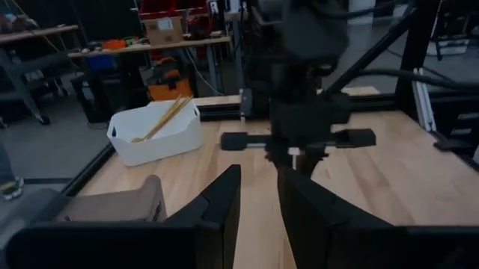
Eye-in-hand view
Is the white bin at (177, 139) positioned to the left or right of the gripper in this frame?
left
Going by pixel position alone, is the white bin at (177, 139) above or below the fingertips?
above
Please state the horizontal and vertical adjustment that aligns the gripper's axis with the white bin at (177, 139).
150 millimetres to the left and 129 millimetres down
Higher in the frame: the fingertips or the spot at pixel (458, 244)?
the fingertips
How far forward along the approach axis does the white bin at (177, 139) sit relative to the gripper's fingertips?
roughly 393 millimetres
